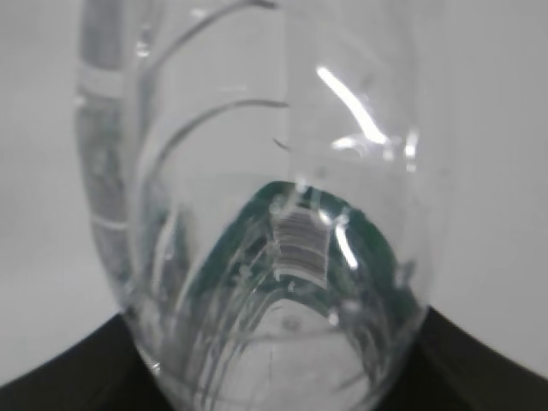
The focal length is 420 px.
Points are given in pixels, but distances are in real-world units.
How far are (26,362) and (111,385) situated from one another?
0.881 feet

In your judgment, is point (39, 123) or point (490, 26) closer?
point (39, 123)

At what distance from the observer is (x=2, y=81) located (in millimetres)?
220

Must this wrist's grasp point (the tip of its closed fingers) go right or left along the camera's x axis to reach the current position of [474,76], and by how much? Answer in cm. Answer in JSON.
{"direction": "right", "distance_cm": 18.9}

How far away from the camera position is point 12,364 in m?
0.267

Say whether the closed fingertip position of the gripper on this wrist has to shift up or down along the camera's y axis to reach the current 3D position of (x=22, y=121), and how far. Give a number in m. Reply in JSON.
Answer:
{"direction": "up", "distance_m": 0.064}

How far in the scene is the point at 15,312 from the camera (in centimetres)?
26.3

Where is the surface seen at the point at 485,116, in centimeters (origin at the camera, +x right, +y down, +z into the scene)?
(19.7, -6.9, 39.9)

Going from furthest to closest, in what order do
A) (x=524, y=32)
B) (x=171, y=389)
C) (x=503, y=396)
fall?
(x=524, y=32) → (x=171, y=389) → (x=503, y=396)

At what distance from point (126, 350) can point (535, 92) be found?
17.24 inches

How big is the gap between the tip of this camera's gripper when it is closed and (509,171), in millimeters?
357

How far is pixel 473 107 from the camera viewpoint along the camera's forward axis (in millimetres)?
400

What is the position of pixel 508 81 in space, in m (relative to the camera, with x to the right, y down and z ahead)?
(0.219, -0.102, 0.399)

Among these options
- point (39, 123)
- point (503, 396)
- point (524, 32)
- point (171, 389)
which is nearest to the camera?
point (503, 396)

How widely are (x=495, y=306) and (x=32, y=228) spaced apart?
15.56 inches

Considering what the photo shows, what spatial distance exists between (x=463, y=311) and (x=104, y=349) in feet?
1.301

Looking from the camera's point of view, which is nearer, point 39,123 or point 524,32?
point 39,123

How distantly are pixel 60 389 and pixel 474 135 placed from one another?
0.408 meters

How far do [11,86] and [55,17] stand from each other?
49 mm

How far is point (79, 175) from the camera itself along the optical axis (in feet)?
0.949

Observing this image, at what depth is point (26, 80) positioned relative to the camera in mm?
233

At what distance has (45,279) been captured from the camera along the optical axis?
28.1 cm

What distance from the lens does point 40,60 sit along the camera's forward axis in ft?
0.784

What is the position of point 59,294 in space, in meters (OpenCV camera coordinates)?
(-0.151, 0.073, 0.296)

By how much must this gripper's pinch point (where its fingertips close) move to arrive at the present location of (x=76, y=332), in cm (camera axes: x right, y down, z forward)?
(-15.1, 8.3, 20.2)

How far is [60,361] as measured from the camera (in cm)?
7.3

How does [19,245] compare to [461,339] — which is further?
[19,245]
